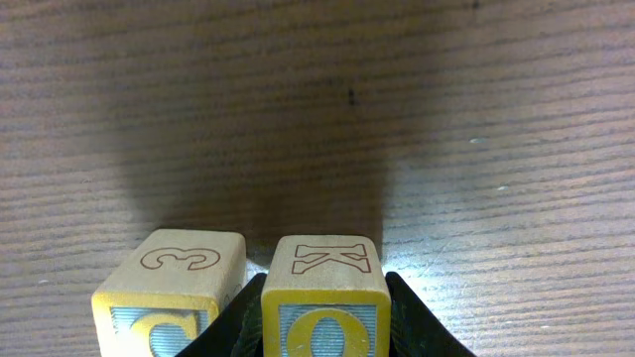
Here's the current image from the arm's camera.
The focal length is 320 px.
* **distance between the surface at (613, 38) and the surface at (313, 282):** 0.100 m
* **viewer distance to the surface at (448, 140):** 0.092 m
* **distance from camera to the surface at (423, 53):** 0.085 m
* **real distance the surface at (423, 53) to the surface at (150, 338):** 0.100 m
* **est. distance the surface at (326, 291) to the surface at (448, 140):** 0.054 m
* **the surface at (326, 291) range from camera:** 0.073 m
